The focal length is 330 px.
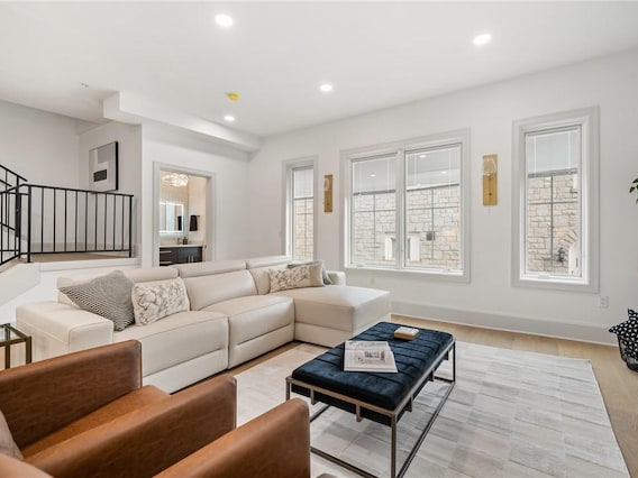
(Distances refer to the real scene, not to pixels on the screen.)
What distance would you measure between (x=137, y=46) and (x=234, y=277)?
8.26ft

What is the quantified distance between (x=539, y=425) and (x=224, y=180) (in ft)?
18.5

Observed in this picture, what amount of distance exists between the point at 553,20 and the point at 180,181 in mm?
6590

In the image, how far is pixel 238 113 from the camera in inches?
202

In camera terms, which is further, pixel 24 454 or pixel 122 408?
pixel 122 408

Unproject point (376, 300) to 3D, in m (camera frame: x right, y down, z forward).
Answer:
(0.62, 0.66, 3.52)

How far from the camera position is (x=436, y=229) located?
458cm

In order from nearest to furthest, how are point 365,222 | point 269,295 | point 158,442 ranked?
point 158,442, point 269,295, point 365,222

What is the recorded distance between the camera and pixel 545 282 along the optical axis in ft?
12.1

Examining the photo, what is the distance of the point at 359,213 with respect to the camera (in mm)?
5286

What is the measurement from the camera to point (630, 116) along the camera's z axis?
10.8 feet

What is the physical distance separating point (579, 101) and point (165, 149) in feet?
18.0

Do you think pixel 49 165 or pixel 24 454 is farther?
pixel 49 165

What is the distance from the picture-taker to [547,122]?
371 centimetres

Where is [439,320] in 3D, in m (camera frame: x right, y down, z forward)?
(1.60, 1.08, 4.35)

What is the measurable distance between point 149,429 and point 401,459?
4.13 feet

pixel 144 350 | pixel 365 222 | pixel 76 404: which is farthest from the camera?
pixel 365 222

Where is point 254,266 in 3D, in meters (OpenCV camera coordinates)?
(-0.80, 0.34, 4.10)

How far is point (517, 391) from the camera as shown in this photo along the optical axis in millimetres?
2402

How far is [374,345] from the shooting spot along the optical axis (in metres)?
2.12

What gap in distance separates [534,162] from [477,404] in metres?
3.05

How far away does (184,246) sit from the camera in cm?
719

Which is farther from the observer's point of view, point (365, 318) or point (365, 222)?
point (365, 222)
